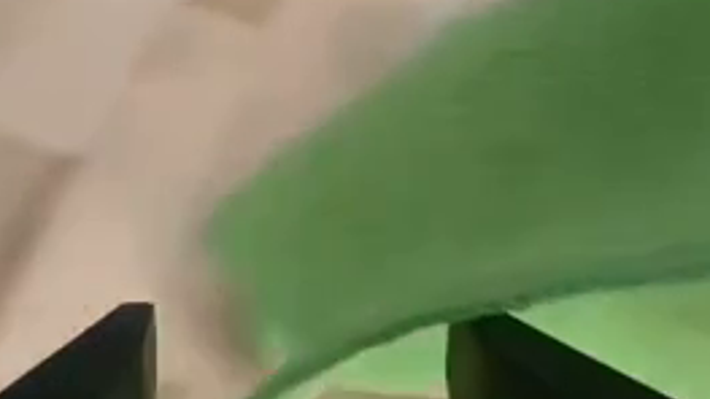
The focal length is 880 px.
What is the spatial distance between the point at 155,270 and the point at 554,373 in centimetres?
19.2

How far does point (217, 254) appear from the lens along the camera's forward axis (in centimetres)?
26.7

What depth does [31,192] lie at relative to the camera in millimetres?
265

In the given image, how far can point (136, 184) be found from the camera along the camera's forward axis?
273 mm

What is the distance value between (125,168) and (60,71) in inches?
1.74

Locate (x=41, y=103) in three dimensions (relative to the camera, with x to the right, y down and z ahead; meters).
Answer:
(-0.105, -0.032, 0.280)

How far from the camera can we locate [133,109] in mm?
285

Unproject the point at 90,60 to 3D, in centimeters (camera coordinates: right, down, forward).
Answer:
(-9.1, -4.8, 29.1)

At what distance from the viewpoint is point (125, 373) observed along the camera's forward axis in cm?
8.2

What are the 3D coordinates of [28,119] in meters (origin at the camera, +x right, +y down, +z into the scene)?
(-0.108, -0.026, 0.277)

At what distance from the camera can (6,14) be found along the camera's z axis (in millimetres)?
293

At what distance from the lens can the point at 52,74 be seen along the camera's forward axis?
0.938 feet

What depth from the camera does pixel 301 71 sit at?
0.992 feet

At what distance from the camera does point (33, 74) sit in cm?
28.5
